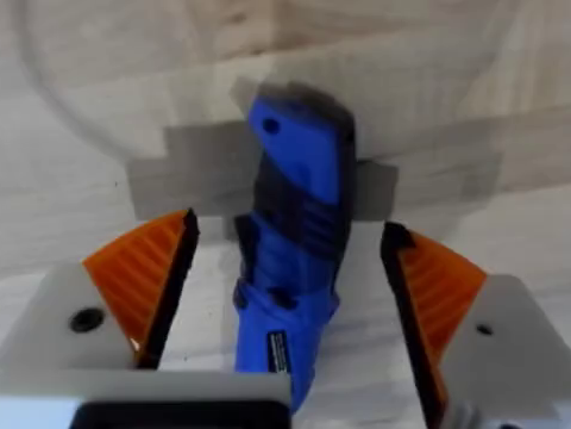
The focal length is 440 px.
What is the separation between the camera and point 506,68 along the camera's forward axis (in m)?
0.193

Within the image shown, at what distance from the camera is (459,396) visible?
10.6 centimetres

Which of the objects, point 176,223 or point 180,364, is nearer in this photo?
point 176,223

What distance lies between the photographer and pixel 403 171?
0.718 ft

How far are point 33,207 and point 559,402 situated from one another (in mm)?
225

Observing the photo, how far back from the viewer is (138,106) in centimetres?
19.0

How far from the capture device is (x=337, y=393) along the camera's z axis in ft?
1.039

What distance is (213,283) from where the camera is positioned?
251 millimetres

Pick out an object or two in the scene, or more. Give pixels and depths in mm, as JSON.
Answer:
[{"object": "screwdriver", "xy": [295, 257], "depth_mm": 195}]

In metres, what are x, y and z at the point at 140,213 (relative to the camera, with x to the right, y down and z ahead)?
(-0.074, 0.000, 0.221)

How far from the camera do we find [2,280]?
23.8 cm

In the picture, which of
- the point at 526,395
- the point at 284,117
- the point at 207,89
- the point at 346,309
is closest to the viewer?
the point at 526,395

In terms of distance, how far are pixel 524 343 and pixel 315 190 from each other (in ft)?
0.300

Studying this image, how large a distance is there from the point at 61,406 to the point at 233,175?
12.7cm

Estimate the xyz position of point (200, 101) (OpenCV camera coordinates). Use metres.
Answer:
(-0.038, -0.050, 0.191)

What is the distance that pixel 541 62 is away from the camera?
19.3cm

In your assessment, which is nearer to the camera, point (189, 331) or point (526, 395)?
point (526, 395)
